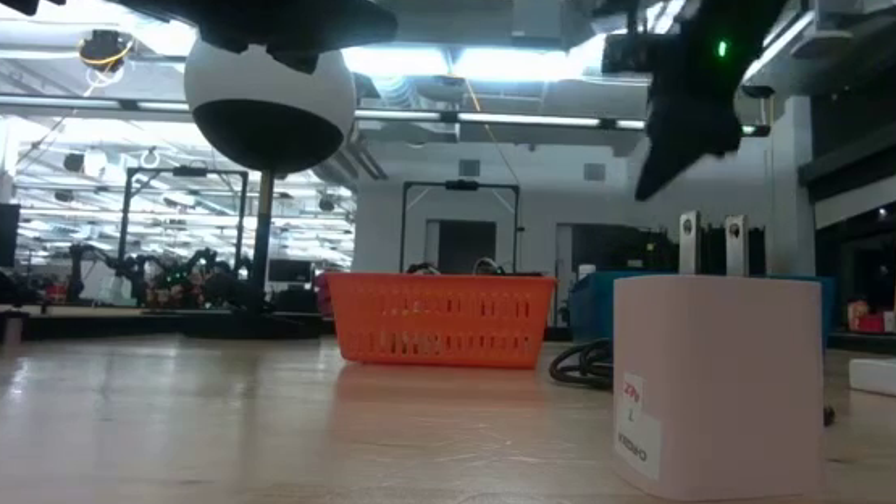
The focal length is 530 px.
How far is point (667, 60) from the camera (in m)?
0.395
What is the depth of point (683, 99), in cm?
35.8
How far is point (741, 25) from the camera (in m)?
0.372
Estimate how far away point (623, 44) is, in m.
0.384
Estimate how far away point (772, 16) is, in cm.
37.2
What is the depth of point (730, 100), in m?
0.401
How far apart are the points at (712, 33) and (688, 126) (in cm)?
8.6
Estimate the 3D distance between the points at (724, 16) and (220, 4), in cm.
32.1
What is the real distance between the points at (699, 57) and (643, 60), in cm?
4.4
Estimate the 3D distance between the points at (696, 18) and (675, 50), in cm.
2.5
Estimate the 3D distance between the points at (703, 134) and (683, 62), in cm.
7.5
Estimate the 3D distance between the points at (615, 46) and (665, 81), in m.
0.049
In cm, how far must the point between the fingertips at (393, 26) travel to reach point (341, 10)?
2.6
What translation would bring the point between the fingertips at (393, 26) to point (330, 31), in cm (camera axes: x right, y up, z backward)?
-3.0, -0.7, 0.9
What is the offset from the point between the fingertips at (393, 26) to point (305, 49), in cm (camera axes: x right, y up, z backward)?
-5.1, -0.7, -1.3
